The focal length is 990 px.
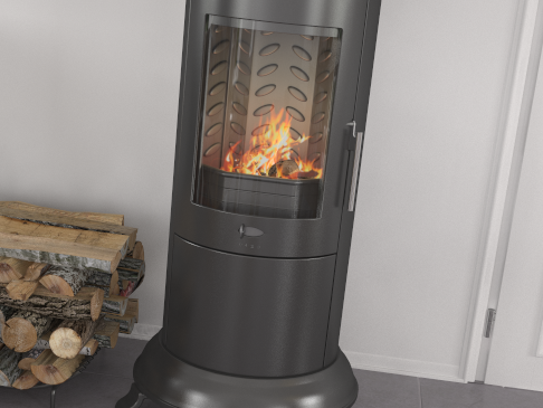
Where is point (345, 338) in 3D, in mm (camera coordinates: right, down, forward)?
(222, 400, 2936)

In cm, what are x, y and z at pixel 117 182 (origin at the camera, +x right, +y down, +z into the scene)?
(-45, -6, 291)

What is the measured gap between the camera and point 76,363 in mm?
2505

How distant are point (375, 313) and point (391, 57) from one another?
29.2 inches

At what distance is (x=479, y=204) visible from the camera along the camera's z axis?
9.20 ft

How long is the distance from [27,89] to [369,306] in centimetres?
118

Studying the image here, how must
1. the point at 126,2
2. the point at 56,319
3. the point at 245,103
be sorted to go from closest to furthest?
the point at 245,103
the point at 56,319
the point at 126,2

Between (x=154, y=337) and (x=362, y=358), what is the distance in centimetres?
68

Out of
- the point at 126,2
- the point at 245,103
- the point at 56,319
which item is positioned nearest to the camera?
the point at 245,103

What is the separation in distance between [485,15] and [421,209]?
22.0 inches

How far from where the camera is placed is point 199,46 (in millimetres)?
2266

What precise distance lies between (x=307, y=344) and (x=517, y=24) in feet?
3.43

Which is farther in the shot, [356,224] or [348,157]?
[356,224]

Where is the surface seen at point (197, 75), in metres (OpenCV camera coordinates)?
(-0.17, -0.29, 2.28)

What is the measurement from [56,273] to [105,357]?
554 millimetres

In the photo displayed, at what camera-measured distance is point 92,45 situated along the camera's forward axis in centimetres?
283

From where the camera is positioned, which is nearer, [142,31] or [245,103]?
[245,103]

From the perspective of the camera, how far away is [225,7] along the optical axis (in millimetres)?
2196

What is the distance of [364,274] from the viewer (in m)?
2.89

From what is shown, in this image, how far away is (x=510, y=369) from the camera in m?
2.90

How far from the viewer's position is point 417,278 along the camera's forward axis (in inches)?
113

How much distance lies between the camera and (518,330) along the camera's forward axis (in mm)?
2874
